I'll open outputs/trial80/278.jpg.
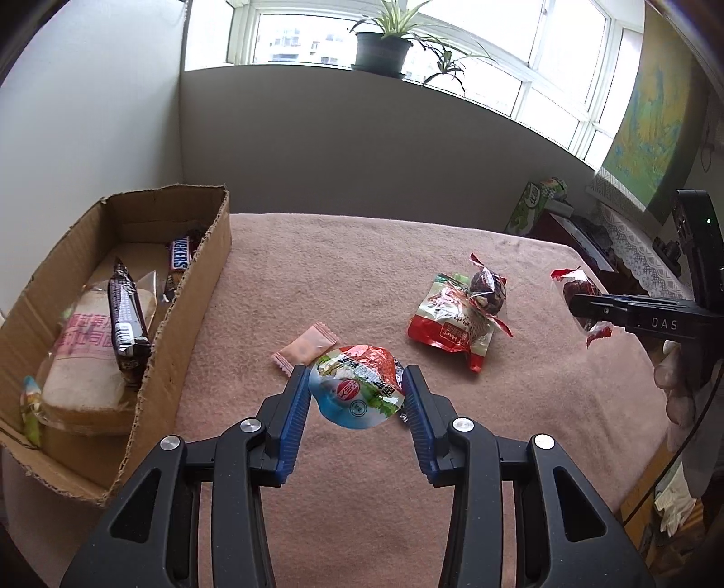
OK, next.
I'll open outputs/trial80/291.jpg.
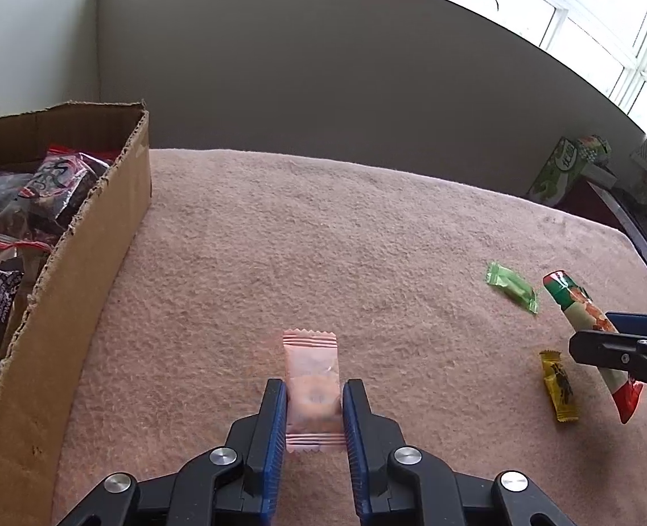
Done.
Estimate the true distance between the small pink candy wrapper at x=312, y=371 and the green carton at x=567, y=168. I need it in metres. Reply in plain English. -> Somewhere around 0.976 meters.
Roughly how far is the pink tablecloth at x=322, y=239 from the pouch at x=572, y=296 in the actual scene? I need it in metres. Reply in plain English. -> Just about 0.155 meters.
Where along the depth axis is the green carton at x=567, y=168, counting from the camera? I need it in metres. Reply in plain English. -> Close to 0.764 meters.
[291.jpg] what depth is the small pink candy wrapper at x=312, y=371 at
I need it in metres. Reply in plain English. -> Maybe 0.123 meters.
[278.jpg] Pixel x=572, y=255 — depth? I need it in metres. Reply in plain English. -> Somewhere near 0.425 meters.
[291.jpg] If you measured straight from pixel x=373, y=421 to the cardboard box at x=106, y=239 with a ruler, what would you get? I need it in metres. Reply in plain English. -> Looks like 0.129 meters.
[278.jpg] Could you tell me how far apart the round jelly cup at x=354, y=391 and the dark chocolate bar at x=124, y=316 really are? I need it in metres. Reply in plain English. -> 0.119 meters or so.
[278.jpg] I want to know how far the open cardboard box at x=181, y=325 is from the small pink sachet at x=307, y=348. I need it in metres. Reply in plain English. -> It comes to 0.090 meters.
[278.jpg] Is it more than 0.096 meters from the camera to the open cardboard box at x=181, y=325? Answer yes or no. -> Yes.
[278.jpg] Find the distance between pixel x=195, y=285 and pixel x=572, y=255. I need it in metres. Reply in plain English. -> Roughly 0.601 meters.
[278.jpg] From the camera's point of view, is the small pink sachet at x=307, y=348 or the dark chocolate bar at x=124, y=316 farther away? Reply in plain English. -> Farther: the small pink sachet
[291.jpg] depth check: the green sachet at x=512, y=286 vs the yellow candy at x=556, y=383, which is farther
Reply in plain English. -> Looks like the green sachet.
